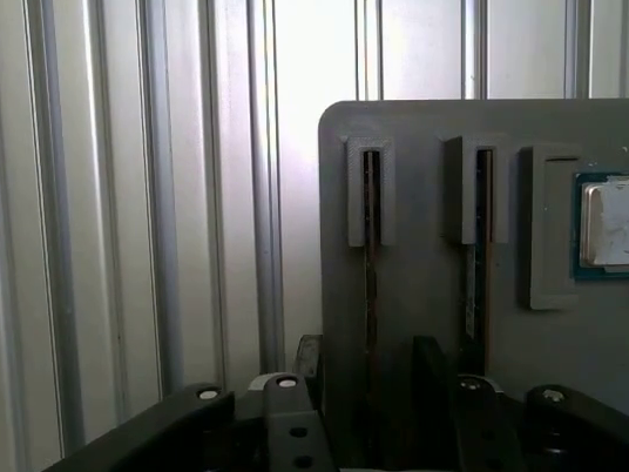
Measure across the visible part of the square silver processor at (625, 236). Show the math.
Actual size ≈ 3.2 cm
Edges: (624, 269), (627, 178)
Size in the image = √((627 - 624)² + (269 - 178)²) = 91 px
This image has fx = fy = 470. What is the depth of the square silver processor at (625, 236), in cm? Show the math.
Depth = focal length · actual size / size in the image = 470 · 3.2 / 91 = 16.5 cm
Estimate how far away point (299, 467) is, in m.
0.082
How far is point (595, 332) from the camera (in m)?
0.173
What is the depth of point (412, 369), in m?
0.167
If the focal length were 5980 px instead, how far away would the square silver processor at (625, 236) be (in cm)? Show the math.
Depth = focal length · actual size / size in the image = 5980 · 3.2 / 91 = 210.3 cm
